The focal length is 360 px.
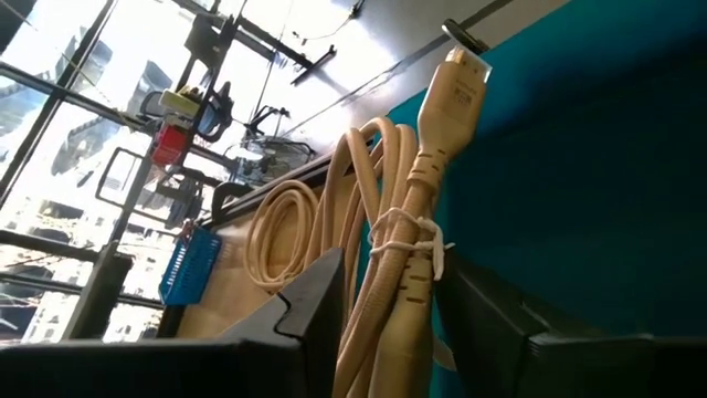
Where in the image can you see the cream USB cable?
(414, 264)

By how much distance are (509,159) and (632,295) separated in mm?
101

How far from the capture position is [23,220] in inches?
114.79

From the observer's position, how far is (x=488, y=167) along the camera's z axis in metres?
0.236

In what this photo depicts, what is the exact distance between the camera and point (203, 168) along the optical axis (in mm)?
3257

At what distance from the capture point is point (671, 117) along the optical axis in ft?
0.554

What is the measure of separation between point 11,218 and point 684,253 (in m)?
4.034

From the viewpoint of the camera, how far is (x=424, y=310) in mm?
92

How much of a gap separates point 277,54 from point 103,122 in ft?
5.940

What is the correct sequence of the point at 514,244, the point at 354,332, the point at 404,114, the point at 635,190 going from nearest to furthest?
the point at 354,332 → the point at 635,190 → the point at 514,244 → the point at 404,114

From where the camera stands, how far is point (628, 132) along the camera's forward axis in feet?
0.594

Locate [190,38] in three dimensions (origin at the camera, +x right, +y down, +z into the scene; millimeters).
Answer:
(-1275, -1211, 2653)

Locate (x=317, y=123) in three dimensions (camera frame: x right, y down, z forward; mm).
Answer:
(-328, -581, 2703)

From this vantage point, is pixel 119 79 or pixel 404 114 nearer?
pixel 404 114

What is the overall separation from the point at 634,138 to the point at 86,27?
4.537m

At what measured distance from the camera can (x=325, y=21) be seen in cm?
332.4

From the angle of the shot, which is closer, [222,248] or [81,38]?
[222,248]

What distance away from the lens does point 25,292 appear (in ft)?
9.375
